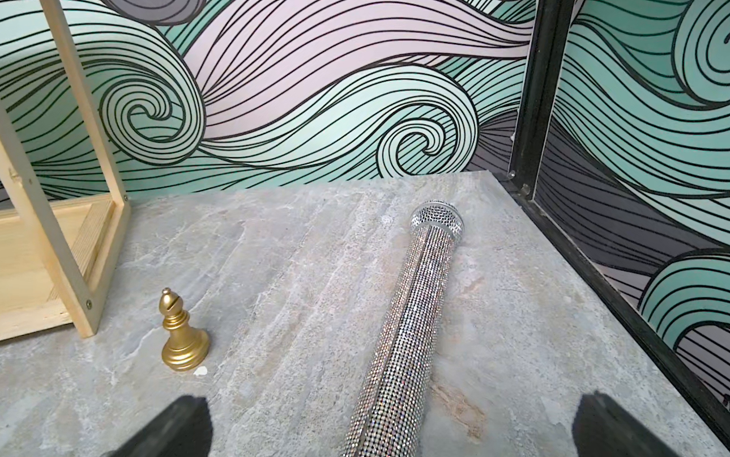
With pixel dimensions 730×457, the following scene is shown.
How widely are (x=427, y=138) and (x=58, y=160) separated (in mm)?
458

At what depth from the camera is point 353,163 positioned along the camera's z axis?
0.524 m

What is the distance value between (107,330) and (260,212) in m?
0.172

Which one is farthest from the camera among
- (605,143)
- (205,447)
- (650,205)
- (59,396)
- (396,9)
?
(396,9)

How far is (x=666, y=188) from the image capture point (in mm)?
313

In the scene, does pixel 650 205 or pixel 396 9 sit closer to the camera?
pixel 650 205

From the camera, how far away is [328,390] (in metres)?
0.258

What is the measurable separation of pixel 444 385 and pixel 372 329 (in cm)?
6.5

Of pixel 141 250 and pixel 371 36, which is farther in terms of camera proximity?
pixel 371 36

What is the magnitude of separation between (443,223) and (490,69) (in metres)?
0.250

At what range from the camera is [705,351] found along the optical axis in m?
0.296

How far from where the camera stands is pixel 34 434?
242mm

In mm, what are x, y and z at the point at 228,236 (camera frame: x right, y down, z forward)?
(-136, 6, 392)

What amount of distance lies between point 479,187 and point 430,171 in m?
0.099

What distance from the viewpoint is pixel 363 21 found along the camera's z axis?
1.442 feet

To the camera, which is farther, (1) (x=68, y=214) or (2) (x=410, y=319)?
(1) (x=68, y=214)

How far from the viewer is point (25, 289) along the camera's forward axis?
0.303 metres

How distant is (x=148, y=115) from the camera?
459mm

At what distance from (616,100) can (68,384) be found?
492mm

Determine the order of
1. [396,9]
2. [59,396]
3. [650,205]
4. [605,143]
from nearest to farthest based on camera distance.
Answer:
[59,396], [650,205], [605,143], [396,9]

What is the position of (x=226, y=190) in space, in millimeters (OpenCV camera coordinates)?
(-165, -44, 464)

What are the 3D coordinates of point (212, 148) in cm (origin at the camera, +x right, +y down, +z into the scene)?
(-19.3, -9.6, 48.8)

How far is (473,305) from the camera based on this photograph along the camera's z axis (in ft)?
1.021
